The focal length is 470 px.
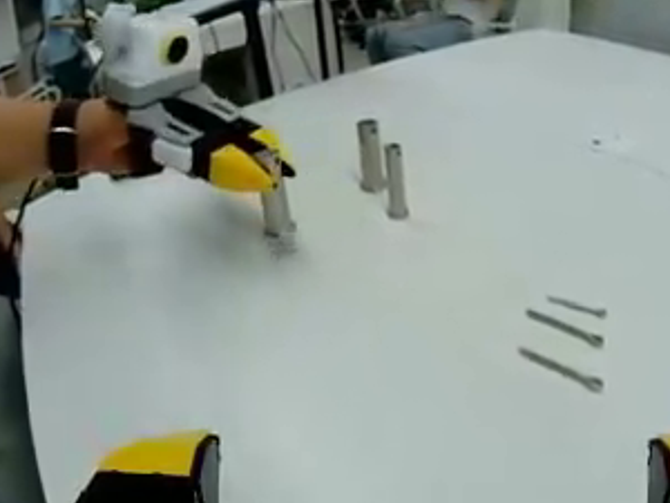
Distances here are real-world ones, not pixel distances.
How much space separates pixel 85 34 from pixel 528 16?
329.0 cm

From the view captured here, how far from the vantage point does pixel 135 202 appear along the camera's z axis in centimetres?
50.3

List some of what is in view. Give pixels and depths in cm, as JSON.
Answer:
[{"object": "cotter pins", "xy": [590, 338], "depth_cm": 24.7}]

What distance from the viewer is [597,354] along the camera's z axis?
23.7 cm

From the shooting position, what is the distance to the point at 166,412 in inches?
10.21

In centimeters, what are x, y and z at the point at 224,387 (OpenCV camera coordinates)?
(-6.7, 8.0, 26.9)

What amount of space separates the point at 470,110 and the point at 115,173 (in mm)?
432

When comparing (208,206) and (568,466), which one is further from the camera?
(208,206)

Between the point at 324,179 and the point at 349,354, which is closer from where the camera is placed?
the point at 349,354

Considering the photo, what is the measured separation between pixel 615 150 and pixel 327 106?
0.399m

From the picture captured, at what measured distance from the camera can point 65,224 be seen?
493mm

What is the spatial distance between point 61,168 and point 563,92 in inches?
25.18

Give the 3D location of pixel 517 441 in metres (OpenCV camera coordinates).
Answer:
(0.086, 0.094, 0.206)

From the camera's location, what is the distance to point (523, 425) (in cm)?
21.2

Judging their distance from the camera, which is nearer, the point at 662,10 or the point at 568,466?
the point at 568,466

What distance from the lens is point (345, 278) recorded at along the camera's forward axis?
0.336 m

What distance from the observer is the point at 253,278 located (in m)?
0.353

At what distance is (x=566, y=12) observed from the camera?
3.101 m
